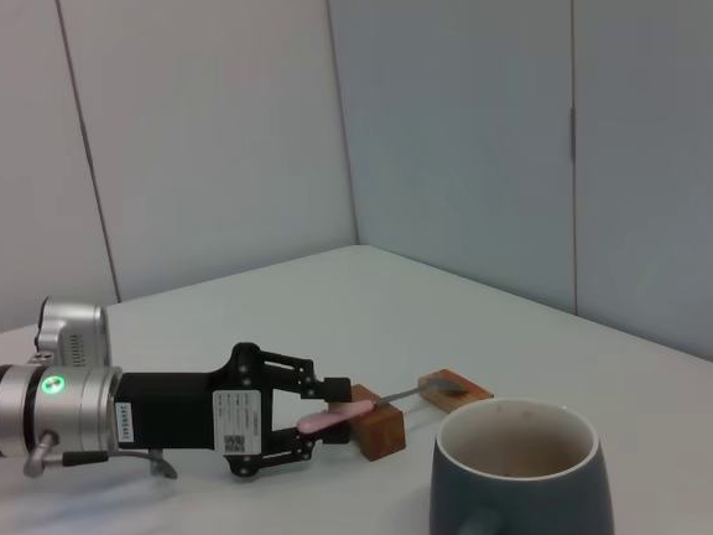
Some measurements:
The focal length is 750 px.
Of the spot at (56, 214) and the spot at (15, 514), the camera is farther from the spot at (56, 214).
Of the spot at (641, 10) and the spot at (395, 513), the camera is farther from the spot at (641, 10).
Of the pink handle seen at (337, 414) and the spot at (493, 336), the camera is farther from the spot at (493, 336).
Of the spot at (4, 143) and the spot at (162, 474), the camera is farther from the spot at (4, 143).
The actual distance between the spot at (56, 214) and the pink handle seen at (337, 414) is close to 534 millimetres.
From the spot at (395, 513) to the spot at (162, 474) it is 173 millimetres.
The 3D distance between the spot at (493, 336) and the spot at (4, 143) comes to 580 millimetres.
